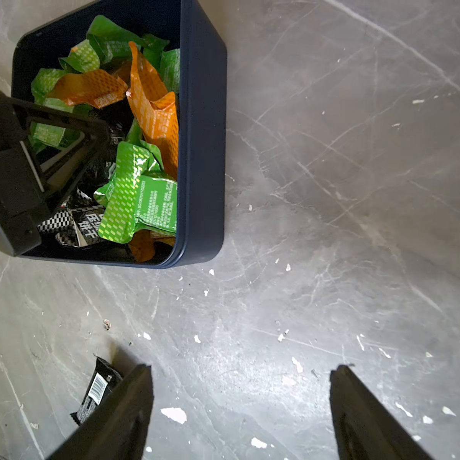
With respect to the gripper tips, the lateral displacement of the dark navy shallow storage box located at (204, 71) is 2 cm to the left.
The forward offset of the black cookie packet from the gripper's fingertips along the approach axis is 9 cm.
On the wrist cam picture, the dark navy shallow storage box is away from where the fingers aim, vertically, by 10 cm up.
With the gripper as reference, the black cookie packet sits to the left.
